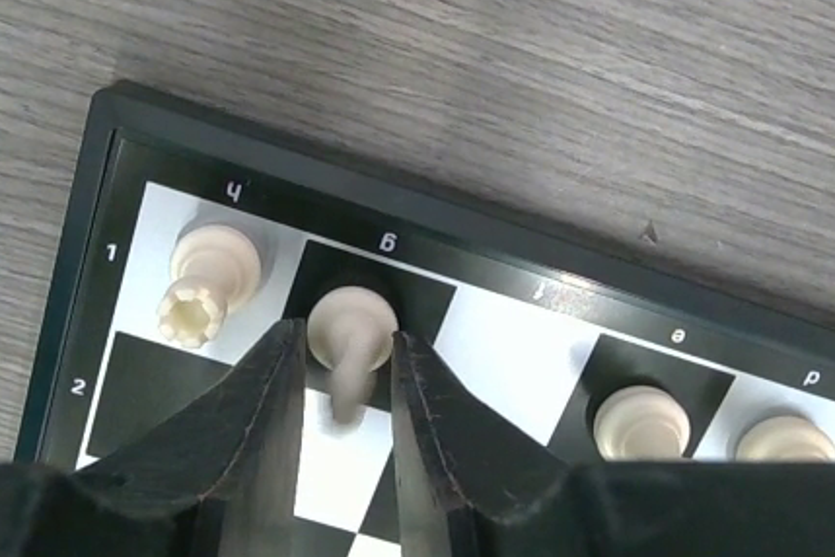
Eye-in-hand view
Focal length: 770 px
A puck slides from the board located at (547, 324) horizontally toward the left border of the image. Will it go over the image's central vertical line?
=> yes
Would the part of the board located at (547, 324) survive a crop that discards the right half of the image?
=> no
